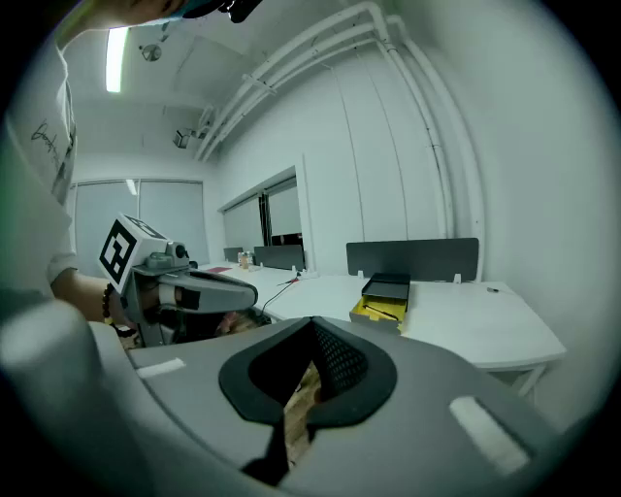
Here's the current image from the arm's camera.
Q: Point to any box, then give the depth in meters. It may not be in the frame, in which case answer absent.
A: (379, 305), 0.59 m
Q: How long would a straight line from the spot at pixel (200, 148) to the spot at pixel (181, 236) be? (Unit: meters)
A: 1.58 m
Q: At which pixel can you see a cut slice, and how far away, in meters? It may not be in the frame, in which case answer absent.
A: absent
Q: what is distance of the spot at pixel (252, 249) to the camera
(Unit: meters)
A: 2.16 m
